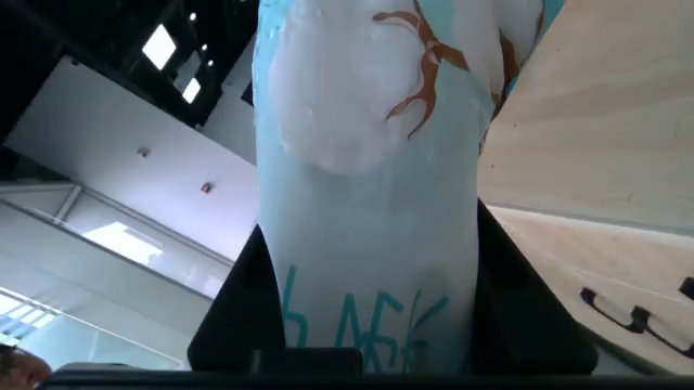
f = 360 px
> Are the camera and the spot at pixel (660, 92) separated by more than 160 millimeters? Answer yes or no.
Yes
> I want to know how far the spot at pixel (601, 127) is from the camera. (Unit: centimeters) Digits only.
27
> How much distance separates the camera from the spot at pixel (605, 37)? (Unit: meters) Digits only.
0.31
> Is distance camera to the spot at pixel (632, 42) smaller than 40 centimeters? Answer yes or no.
Yes
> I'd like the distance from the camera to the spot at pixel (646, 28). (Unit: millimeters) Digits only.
271
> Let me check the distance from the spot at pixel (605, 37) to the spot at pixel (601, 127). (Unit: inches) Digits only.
4
